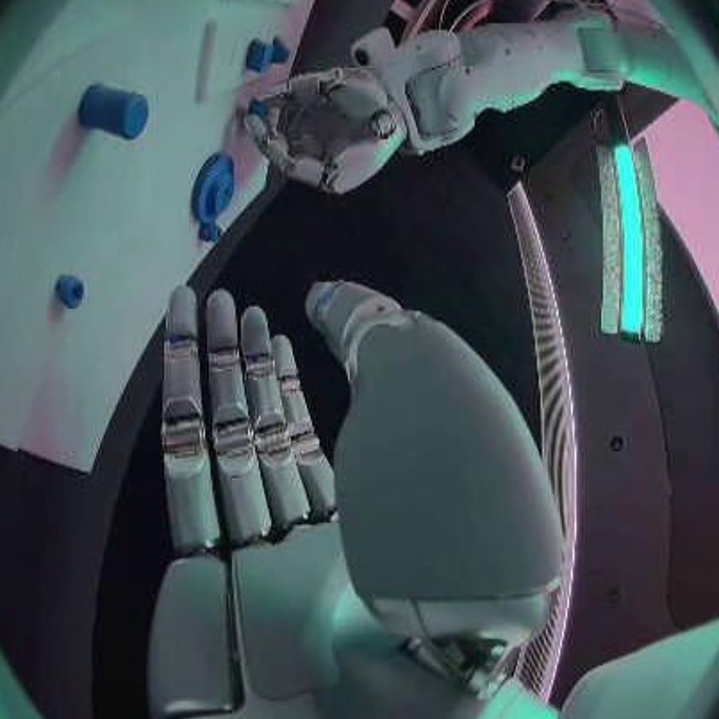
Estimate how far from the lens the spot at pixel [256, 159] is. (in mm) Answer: 268 millimeters or so.
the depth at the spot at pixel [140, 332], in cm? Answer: 17 centimeters or so.
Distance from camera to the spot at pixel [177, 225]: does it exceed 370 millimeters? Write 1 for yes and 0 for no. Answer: 0
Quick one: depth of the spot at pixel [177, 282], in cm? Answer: Depth: 21 centimeters.
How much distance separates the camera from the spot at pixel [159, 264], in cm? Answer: The spot at pixel [159, 264] sits about 17 centimeters away.
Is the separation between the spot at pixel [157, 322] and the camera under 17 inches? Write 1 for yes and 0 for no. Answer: 1
